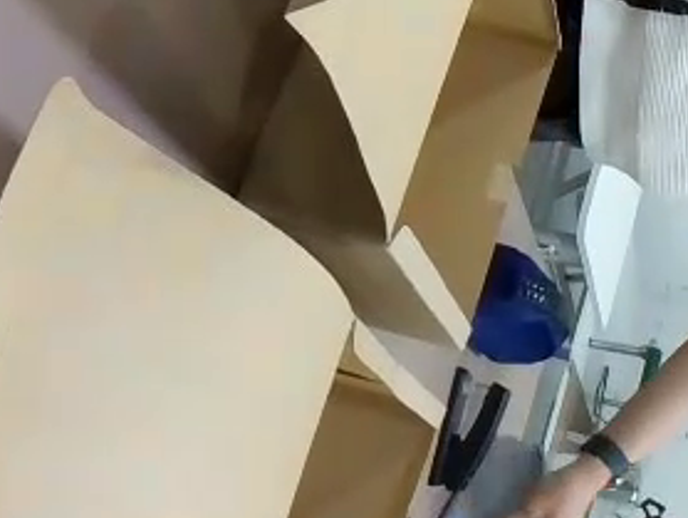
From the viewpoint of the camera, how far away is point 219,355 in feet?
0.996

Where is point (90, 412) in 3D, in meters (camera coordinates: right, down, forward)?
(-0.073, 0.042, 0.247)

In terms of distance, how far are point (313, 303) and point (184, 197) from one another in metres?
0.095

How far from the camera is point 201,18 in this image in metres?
0.385

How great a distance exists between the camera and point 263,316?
323mm

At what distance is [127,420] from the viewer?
26.2 centimetres

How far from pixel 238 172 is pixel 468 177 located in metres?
0.206

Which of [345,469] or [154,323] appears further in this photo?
[345,469]

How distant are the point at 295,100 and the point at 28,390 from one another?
256 mm

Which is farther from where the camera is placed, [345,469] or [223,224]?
[345,469]

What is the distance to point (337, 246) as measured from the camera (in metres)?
0.419

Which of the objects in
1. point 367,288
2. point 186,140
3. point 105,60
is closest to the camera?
point 105,60

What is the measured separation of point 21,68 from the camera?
29.8 centimetres

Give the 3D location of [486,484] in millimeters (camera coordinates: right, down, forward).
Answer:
(164, 266, 1029)

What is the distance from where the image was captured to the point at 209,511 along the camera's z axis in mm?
308

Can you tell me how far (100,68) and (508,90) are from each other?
34.6cm

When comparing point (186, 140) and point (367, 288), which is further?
point (367, 288)

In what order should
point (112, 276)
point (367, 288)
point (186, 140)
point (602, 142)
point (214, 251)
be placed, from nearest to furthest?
1. point (112, 276)
2. point (214, 251)
3. point (186, 140)
4. point (367, 288)
5. point (602, 142)

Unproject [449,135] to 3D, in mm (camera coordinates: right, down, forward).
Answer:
(70, -85, 607)

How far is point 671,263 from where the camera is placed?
3.514 metres

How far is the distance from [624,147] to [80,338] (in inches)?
27.38

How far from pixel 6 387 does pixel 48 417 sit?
0.018m

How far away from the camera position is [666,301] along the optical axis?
3.517 metres
